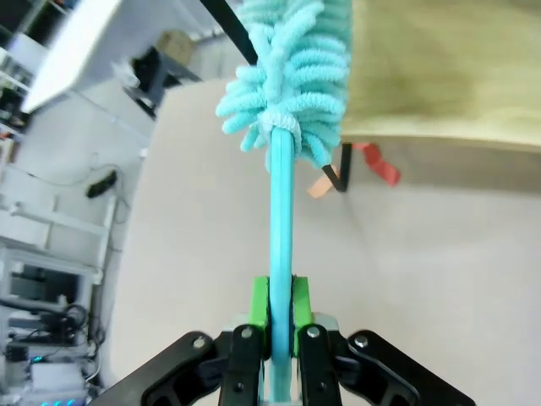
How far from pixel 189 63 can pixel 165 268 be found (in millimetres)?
1961

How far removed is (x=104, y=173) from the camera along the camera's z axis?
202.7cm

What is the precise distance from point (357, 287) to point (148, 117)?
6.583 feet

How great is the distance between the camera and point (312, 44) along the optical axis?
0.446ft

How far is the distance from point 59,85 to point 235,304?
115.8 centimetres

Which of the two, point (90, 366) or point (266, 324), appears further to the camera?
point (90, 366)

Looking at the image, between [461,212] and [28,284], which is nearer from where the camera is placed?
[461,212]

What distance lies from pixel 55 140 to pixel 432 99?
3.519 m

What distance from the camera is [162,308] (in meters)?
0.469

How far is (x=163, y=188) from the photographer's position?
53.2 centimetres

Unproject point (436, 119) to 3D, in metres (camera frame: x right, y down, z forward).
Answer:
(0.130, -0.071, 0.217)

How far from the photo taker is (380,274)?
356 millimetres

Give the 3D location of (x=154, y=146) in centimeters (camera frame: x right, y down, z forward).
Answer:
(-24.1, -12.3, 57.2)

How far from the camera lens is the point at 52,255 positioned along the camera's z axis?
5.050ft

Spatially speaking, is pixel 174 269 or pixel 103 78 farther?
pixel 103 78

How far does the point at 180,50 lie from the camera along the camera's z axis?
1921mm

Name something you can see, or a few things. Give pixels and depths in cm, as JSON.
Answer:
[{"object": "teal duster", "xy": [296, 75], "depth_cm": 13.2}]

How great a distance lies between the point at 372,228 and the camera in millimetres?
375
